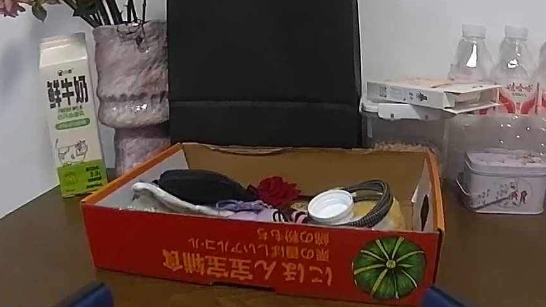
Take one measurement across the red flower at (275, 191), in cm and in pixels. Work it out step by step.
Real size ≈ 4.8 cm
Edge pixels: (258, 183), (294, 200)
Apparent size = √((294 − 258)² + (200 − 183)²) = 40 px
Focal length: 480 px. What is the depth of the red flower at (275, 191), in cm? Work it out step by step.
Distance from the camera = focal length × real size / apparent size = 480 × 4.8 / 40 = 57.6 cm
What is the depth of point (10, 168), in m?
0.90
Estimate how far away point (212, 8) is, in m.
0.58
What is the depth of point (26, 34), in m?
0.79
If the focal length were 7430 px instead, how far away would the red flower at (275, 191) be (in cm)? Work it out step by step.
Distance from the camera = focal length × real size / apparent size = 7430 × 4.8 / 40 = 891.6 cm
